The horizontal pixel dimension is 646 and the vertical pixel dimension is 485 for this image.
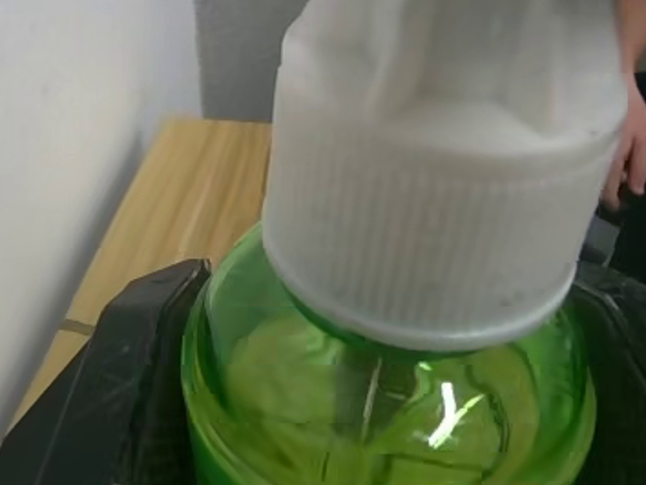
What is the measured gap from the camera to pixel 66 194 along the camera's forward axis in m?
0.391

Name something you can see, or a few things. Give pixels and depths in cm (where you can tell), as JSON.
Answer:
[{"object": "liquid bottle", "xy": [387, 438]}, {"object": "white ribbed cap", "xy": [433, 199], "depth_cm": 5.4}]

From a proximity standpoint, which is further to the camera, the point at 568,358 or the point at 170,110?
the point at 170,110

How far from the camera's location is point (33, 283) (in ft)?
1.170

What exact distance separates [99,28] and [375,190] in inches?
16.22

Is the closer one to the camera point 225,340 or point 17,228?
point 225,340

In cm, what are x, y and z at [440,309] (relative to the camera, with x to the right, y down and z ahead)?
(0.9, 0.5, 5.9)

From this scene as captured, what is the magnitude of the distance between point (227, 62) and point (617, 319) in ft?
2.336

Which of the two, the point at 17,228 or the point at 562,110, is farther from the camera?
the point at 17,228

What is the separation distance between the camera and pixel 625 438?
0.068 m

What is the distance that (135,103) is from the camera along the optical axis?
497mm

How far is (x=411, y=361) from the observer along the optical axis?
0.207 feet

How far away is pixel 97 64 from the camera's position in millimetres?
422

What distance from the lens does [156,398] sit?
0.065 meters

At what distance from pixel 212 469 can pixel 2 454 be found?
1.9cm

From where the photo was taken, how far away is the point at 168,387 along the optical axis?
69mm

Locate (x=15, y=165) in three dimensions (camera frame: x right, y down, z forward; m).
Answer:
(-0.144, -0.036, 0.333)

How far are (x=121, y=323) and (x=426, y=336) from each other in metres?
0.031
